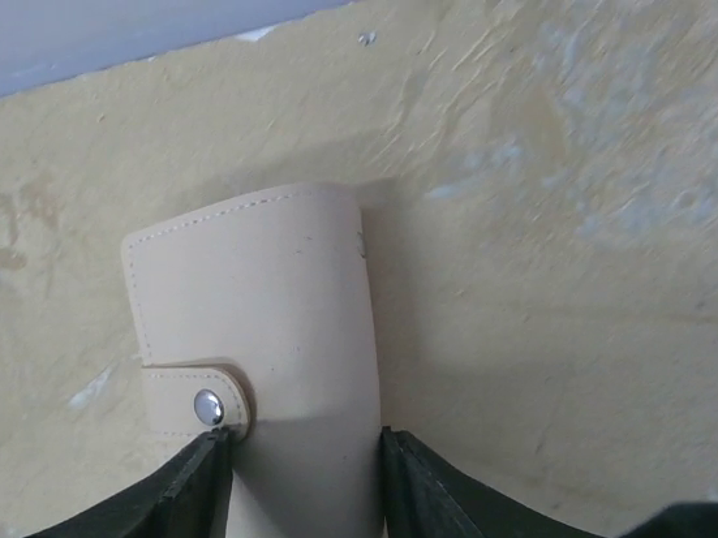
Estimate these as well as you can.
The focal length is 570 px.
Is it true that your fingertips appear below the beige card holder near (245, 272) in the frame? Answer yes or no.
Yes.
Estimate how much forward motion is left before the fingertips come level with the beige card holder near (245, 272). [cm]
2.5 centimeters.
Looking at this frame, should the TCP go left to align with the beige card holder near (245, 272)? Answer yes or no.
Yes.
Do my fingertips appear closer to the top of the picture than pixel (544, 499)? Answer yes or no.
Yes.
